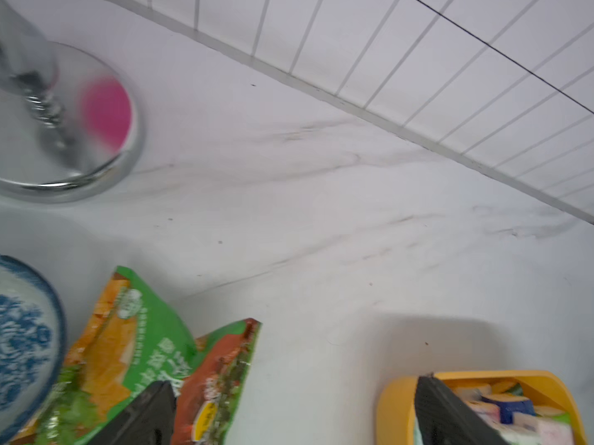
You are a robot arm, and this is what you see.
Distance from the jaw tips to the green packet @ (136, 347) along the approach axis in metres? 0.075
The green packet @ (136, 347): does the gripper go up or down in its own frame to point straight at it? down
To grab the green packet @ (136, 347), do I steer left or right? left
